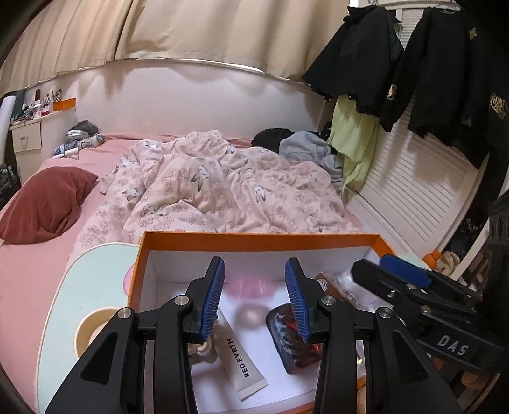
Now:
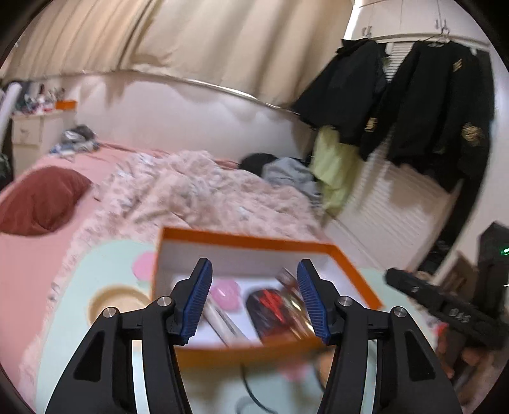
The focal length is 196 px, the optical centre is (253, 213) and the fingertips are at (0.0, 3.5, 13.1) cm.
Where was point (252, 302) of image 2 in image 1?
[273, 322]
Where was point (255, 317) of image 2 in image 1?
[278, 342]
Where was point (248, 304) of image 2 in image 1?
[269, 324]
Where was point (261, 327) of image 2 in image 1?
[285, 355]
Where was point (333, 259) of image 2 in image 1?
[374, 251]
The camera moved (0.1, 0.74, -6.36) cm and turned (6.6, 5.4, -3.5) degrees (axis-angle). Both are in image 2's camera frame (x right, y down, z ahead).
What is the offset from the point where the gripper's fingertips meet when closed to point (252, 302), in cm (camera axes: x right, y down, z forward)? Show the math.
Same point in image 1: (273, 322)
Lens distortion: significant, but it mostly cancels in the depth
Without the rotation = (273, 322) rotated by (-6.6, -5.4, 3.5) degrees = (247, 354)
Shift in y = 354 - 302 = 52 px
Pixels from centre = 354 - 213 = 141 px
Depth = (focal length × move down - pixels from centre × move ahead) / shift = (196 × 0.74 - 141 × (-6.36)) / 52 = (145.04 - (-896.76)) / 52 = 1041.8 / 52 = 20.0 cm
Right of the camera ≈ -0.1 cm
Down from the camera ≈ 9.7 cm
From the fingertips = (right, down, depth) - fingertips = (-0.1, 9.7, 20.0) - (0.0, 3.5, 13.1) = (-0.1, 6.2, 6.9) cm
Is that point where the fingertips would close? no
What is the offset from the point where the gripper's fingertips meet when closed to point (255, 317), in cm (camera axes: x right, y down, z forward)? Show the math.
Same point in image 1: (278, 342)
Lens distortion: too large to triangulate
Depth by eye ≈ 18.1 cm
Right of the camera ≈ 0.3 cm
Down from the camera ≈ 10.6 cm
From the fingertips = (right, down, depth) - fingertips = (0.3, 10.6, 18.1) - (0.0, 3.5, 13.1) = (0.3, 7.1, 5.0) cm
Is that point where the fingertips would close? no
